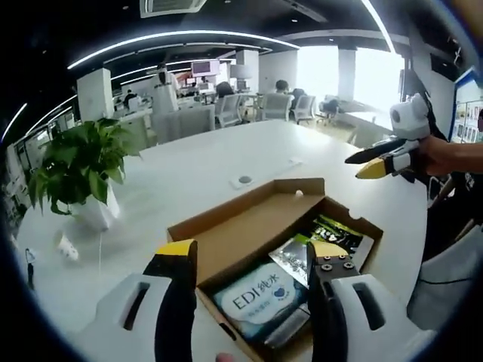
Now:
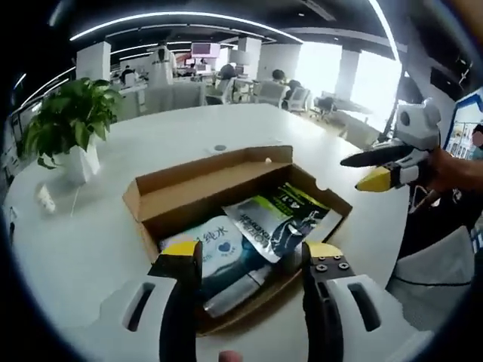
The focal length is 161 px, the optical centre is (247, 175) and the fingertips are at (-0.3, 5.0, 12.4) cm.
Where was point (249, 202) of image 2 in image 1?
[291, 243]
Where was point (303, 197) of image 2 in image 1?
[338, 227]
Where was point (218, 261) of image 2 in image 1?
[276, 306]
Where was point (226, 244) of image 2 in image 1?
[280, 290]
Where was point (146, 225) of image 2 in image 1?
[201, 286]
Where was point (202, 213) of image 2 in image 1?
[251, 263]
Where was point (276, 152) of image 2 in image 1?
[307, 184]
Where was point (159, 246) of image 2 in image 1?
[214, 300]
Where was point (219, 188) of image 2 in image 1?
[264, 238]
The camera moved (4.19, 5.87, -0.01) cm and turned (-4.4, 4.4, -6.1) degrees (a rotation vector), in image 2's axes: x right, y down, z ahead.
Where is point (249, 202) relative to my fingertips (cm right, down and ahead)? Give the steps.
In image 1: (291, 243)
Lens distortion: too large to triangulate
Depth by eye ≈ 26.0 cm
Right of the camera ≈ 0.2 cm
Down from the camera ≈ 4.5 cm
Offset = (right, down, depth) - fingertips = (0.2, 4.5, 26.0) - (-0.3, 5.0, 12.4) = (0.5, -0.5, 13.6) cm
Between the fingers? no
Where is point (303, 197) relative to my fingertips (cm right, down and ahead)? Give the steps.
In image 1: (338, 227)
Lens distortion: too large to triangulate
Depth by eye ≈ 28.9 cm
Right of the camera ≈ 10.4 cm
Down from the camera ≈ 4.2 cm
Offset = (right, down, depth) - fingertips = (10.4, 4.2, 28.9) - (-0.3, 5.0, 12.4) = (10.7, -0.8, 16.5) cm
Between the fingers? no
